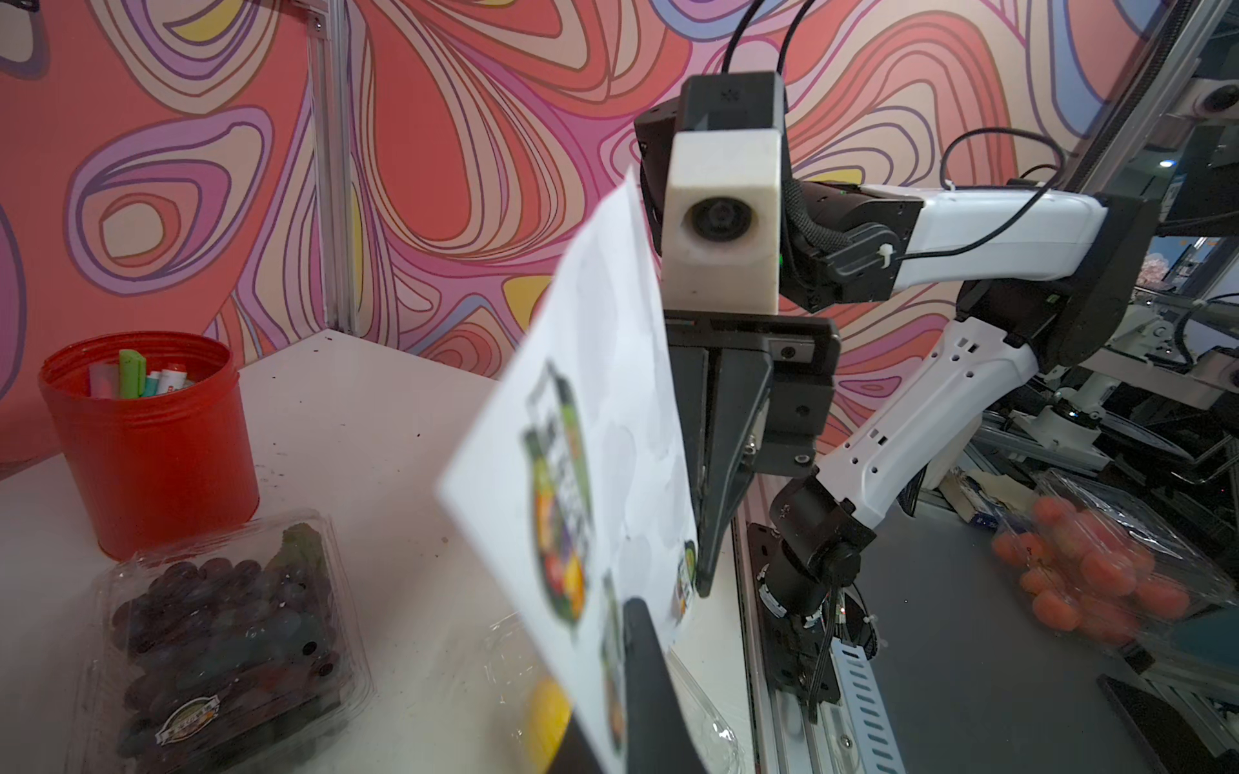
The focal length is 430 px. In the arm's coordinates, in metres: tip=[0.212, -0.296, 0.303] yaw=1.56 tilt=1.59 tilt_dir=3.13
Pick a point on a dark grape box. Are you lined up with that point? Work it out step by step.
Dark grape box: pixel (226, 675)
Spot straight below the gripper: below the picture
Error right in the picture ~ -0.189 m
Error up in the picture ~ 0.096 m
Picture right, in the arm's axes = (cos(yaw), sin(yaw)) = (cos(1.56), sin(1.56)) = (0.011, 1.000)
Picture up, in the arm's axes = (-sin(yaw), cos(yaw)) = (-1.000, 0.011)
Move = error right * picture right + error up * picture up = -0.189 * (0.011, 1.000) + 0.096 * (-1.000, 0.011) = (-0.098, -0.188) m
Target = tip + move = (0.212, -0.296) + (-0.098, -0.188) = (0.114, -0.484) m
Distance to move = sqrt((-0.098)**2 + (-0.188)**2) = 0.212 m
Lined up (within 0.02 m)? 0.212 >= 0.02, so no
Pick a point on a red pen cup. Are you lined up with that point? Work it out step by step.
Red pen cup: pixel (161, 460)
Spot straight below the gripper: below the picture
Error right in the picture ~ -0.323 m
Error up in the picture ~ 0.216 m
Picture right, in the arm's axes = (cos(yaw), sin(yaw)) = (cos(1.56), sin(1.56)) = (0.011, 1.000)
Picture up, in the arm's axes = (-sin(yaw), cos(yaw)) = (-1.000, 0.011)
Move = error right * picture right + error up * picture up = -0.323 * (0.011, 1.000) + 0.216 * (-1.000, 0.011) = (-0.220, -0.321) m
Target = tip + move = (0.212, -0.296) + (-0.220, -0.321) = (-0.008, -0.617) m
Distance to move = sqrt((-0.220)**2 + (-0.321)**2) = 0.389 m
Lined up (within 0.02 m)? 0.389 >= 0.02, so no
